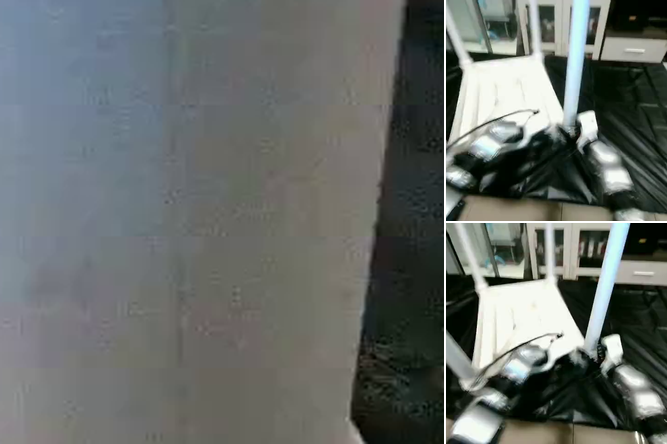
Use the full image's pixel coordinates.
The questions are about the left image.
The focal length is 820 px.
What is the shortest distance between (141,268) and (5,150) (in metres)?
0.012

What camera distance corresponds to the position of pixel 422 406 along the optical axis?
8.4 centimetres

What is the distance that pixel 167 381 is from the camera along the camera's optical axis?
5.9 centimetres

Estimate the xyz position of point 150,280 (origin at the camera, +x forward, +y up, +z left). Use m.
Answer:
(0.054, -0.004, 0.005)

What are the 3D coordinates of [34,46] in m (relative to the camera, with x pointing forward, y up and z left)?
(0.047, 0.010, 0.011)

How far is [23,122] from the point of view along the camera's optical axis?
0.048m

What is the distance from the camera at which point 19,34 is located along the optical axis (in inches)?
1.82

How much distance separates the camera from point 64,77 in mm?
48

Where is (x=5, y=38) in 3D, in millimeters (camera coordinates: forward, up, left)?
(46, 11, 12)

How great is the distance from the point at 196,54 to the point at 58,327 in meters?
0.020

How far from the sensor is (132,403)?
5.9 centimetres

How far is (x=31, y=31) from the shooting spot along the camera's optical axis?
4.6cm

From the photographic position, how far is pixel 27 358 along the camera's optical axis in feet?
0.184

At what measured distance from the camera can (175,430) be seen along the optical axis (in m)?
0.061
